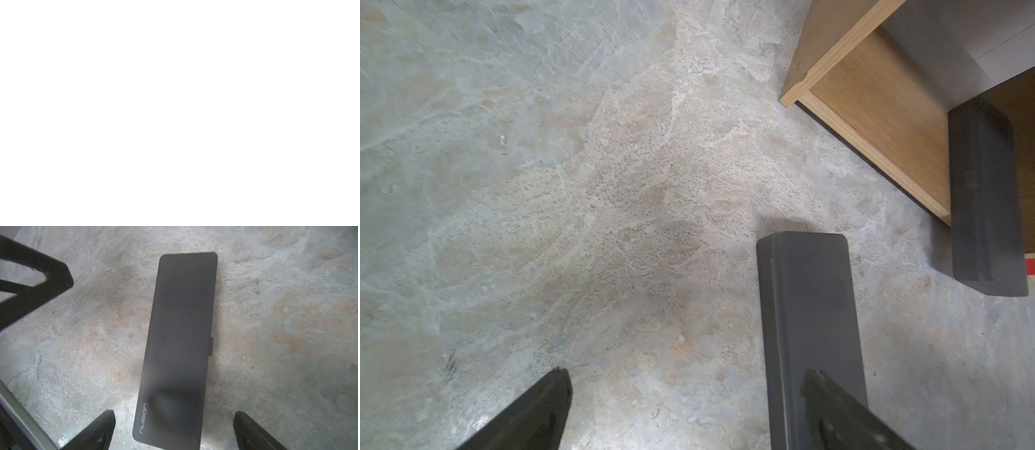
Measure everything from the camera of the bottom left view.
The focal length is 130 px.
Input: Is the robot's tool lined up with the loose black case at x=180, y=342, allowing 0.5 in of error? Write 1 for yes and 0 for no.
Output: 0
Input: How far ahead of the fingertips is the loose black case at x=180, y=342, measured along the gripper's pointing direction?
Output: 2.6 in
